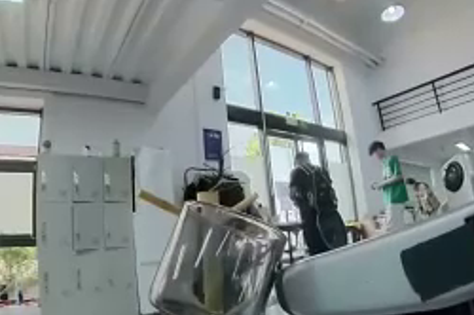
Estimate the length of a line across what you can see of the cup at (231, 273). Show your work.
Real span: about 4.7 cm
Opposite edges: (165, 251), (269, 286)
Apparent span = sqrt((269 - 165)^2 + (286 - 251)^2) = 110 px
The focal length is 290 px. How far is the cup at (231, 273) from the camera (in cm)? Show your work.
Distance = focal length * real span / apparent span = 290 * 4.7 / 110 = 12.4 cm
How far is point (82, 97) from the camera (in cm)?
307.1
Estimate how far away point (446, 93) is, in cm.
524.3
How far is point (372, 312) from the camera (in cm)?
9.3
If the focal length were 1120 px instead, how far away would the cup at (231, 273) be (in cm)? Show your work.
Distance = focal length * real span / apparent span = 1120 * 4.7 / 110 = 47.9 cm
